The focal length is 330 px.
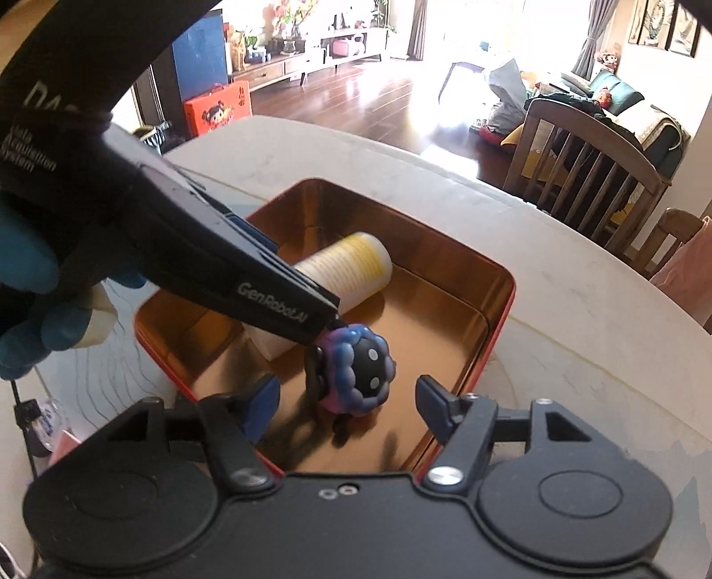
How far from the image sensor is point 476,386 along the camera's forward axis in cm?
22.5

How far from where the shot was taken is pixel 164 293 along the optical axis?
184 mm

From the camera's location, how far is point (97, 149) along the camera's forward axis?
7.1 centimetres

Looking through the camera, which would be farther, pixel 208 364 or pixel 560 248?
pixel 560 248

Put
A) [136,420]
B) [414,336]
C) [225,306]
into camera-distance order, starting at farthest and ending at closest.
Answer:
[414,336], [225,306], [136,420]

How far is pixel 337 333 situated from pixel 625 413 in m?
0.267

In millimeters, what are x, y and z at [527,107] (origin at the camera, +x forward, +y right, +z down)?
(1571, 1098, -1224)

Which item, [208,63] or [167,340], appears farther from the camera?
[208,63]

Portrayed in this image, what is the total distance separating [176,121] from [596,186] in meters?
2.228

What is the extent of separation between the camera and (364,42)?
2.824 metres

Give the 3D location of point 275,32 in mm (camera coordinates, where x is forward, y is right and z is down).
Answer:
(2114, -649, -2370)

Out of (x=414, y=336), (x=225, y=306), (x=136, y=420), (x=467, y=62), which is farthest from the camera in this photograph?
(x=467, y=62)

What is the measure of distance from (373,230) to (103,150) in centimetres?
21.0

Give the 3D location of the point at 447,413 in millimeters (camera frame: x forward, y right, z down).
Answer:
(99, 31, 35)

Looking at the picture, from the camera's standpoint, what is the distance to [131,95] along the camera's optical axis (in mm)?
1277

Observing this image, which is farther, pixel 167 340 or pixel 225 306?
pixel 167 340

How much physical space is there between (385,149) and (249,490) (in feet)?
1.431

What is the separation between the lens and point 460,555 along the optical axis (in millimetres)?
38

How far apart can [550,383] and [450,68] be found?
10.271ft

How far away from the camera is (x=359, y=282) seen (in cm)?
22.1

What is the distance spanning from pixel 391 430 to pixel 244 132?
453 millimetres

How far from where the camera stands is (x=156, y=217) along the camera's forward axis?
3.37 inches

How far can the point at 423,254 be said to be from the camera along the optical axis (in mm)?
248
